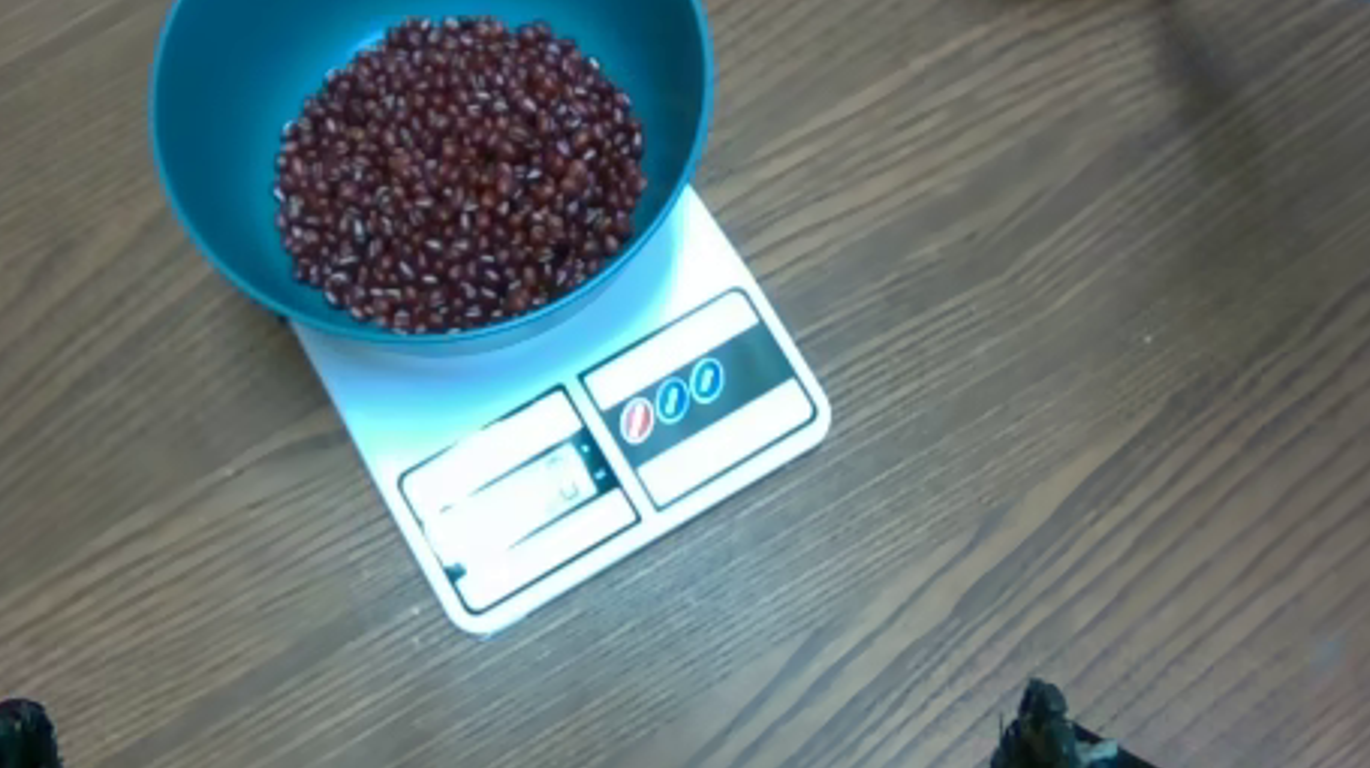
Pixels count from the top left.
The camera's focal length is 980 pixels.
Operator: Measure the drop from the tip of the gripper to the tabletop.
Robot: 25cm
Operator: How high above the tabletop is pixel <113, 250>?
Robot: 0cm
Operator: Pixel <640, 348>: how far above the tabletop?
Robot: 2cm
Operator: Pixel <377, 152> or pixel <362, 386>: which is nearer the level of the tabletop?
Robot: Pixel <362, 386>
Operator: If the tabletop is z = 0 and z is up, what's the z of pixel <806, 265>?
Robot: 0cm
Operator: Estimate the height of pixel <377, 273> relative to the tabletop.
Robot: 5cm
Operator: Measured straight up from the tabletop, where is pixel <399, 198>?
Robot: 6cm
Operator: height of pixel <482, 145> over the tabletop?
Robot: 6cm
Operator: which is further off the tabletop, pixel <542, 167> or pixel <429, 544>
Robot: Pixel <542, 167>
